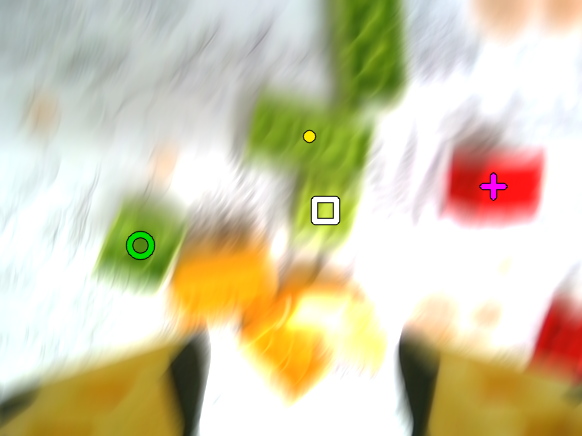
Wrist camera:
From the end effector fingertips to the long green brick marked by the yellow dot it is 12 cm.
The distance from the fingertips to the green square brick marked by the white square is 10 cm.
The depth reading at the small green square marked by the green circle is 17 cm.
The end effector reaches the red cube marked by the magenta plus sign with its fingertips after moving 10 cm right, 1 cm up and 11 cm forward.
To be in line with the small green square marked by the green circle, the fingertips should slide 7 cm left.
